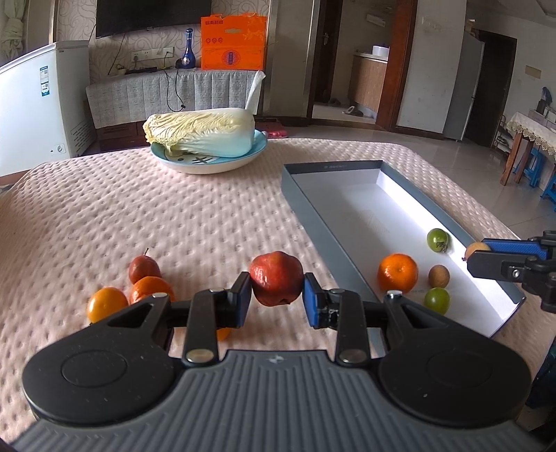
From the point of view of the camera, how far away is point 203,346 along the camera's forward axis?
0.062 m

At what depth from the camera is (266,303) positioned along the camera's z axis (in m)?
0.147

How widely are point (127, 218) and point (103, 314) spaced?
15.7cm

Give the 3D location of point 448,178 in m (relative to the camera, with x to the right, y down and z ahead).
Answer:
(0.372, -0.086, 0.473)

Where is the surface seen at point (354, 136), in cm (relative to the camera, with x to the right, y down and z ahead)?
(71.6, -75.4, 224.1)

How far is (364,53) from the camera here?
274.2 centimetres

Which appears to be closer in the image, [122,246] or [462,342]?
[462,342]

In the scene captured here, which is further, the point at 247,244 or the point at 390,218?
the point at 390,218

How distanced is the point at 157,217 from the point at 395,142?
2.461 m

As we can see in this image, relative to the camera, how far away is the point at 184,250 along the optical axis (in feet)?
0.845

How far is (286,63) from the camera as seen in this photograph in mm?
1828

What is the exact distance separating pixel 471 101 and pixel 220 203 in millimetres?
3641

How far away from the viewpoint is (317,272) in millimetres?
249

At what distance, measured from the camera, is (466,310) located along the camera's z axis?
0.208 meters

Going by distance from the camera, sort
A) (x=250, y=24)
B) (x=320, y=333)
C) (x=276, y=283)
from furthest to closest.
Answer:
(x=250, y=24)
(x=320, y=333)
(x=276, y=283)

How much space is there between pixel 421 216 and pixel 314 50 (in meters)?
2.005

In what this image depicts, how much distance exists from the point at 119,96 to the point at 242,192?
1.588 metres

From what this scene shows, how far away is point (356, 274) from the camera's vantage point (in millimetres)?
199

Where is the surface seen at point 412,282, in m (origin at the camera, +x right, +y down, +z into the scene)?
(0.121, 0.057, 0.206)

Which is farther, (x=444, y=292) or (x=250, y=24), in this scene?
(x=250, y=24)

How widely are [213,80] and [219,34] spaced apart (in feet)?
1.036

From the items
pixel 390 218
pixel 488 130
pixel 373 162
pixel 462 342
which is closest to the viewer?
pixel 462 342

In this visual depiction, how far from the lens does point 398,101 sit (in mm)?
2255
